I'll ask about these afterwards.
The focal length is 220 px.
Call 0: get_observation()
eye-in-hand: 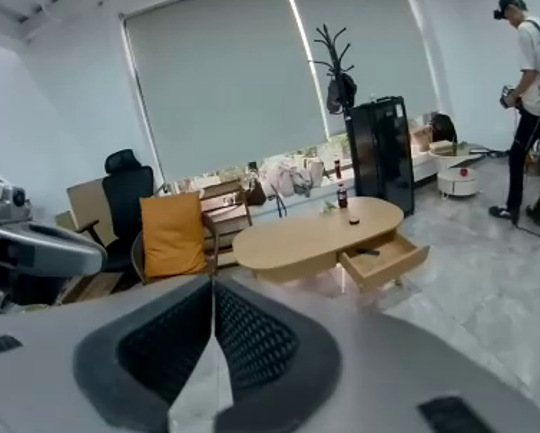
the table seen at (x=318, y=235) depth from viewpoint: 4.0 ft
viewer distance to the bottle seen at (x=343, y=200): 4.7 ft
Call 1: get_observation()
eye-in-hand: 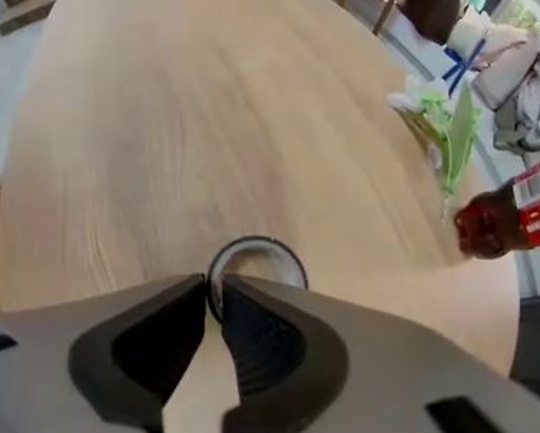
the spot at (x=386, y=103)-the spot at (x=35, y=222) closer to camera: The spot at (x=35, y=222)
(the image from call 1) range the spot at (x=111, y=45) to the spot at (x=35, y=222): 0.7 ft
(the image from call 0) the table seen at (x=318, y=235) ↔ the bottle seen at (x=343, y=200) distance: 1.2 ft
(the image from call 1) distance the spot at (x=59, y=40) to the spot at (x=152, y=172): 0.8 ft
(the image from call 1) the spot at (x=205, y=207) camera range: 0.5 ft
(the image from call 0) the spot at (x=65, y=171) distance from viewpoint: 4.9 ft
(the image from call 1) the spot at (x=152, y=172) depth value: 0.4 ft
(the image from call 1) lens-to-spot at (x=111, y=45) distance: 0.5 ft
